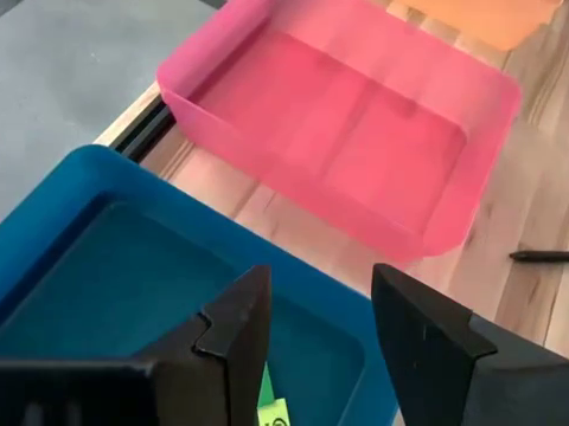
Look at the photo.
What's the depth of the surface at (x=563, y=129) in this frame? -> 0.40 m.
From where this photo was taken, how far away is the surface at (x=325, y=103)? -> 0.38 m.
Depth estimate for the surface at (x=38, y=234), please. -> 0.27 m.
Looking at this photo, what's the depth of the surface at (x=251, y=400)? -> 0.08 m.
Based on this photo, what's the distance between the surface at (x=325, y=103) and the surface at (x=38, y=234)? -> 0.27 m.
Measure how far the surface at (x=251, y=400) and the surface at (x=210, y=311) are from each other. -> 0.02 m.
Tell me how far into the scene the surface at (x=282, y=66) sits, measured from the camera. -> 0.39 m.
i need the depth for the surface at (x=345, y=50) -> 0.40 m.
